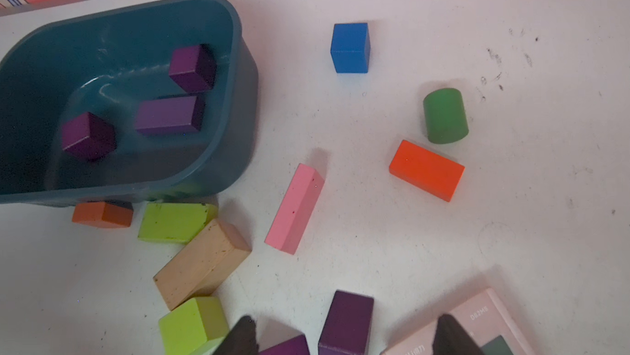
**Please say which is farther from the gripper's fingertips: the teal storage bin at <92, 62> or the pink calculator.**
the teal storage bin

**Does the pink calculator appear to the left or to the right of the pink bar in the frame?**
right

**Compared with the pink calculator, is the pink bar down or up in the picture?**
up

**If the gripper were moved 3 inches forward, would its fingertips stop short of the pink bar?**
yes

